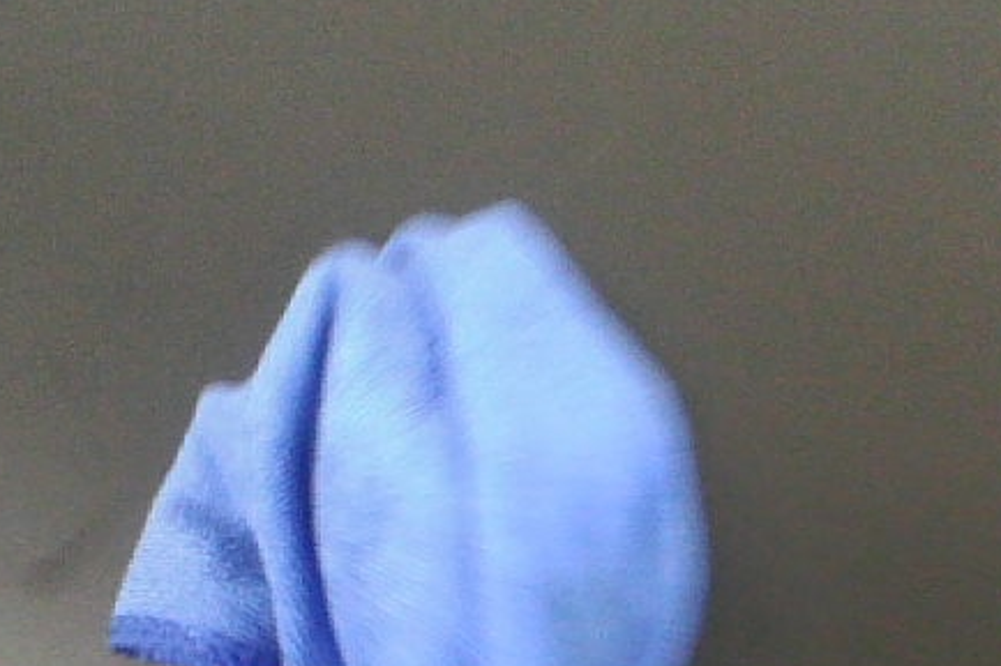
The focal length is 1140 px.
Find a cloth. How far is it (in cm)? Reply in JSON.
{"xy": [487, 651], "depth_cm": 19.3}
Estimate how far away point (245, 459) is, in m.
0.211
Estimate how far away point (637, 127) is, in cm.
28.4
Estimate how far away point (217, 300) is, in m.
0.259
